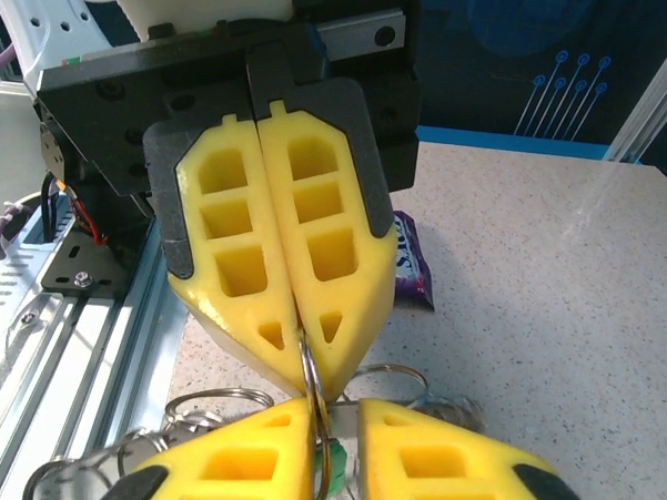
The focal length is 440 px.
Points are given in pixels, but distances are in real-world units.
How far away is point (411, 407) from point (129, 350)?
0.749ft

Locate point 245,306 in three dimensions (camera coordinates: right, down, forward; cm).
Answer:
(-1.9, 1.2, 9.2)

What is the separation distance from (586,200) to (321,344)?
0.646m

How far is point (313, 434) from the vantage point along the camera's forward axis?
3.25 inches

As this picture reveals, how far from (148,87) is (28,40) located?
275 mm

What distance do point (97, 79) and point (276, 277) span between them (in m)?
0.067

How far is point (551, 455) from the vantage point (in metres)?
0.327

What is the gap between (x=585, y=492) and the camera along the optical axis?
0.310 m

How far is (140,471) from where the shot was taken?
0.204 feet

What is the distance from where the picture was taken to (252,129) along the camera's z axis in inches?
4.05

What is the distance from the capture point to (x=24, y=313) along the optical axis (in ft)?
1.144

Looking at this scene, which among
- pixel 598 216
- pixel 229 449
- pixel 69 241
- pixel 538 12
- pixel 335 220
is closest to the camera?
pixel 229 449

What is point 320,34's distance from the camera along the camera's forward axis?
0.121m

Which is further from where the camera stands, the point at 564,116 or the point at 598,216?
the point at 564,116

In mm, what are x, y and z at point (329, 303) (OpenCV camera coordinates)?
(-1, 11, 92)

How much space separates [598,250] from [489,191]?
153 millimetres

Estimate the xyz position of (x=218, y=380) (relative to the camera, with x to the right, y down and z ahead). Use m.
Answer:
(-0.089, 0.101, 0.332)

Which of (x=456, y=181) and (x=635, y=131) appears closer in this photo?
(x=456, y=181)

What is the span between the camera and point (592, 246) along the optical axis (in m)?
0.537

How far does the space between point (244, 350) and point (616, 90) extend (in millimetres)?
840

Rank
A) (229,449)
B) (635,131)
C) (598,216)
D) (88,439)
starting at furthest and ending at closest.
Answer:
(635,131), (598,216), (88,439), (229,449)

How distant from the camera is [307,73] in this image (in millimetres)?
107
